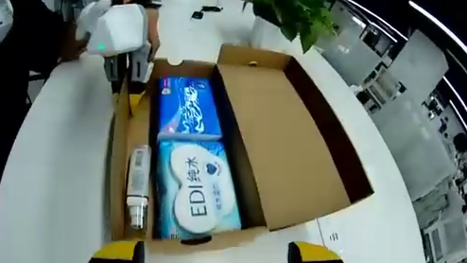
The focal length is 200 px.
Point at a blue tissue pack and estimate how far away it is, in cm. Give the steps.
Position in the image: (197, 195)
Edges: (158, 190), (234, 188)
Apparent size = √((234 − 158)² + (190 − 188)²) = 76 px
Actual size ≈ 9.2 cm
Depth = focal length × actual size ÷ apparent size = 200 × 9.2 ÷ 76 = 24.2 cm
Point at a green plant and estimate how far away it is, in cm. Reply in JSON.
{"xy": [293, 8], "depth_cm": 46.8}
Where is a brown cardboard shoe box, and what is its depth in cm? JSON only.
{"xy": [298, 171], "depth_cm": 23.7}
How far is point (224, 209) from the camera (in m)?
0.223
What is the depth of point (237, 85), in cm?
31.2
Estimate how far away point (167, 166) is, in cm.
24.3
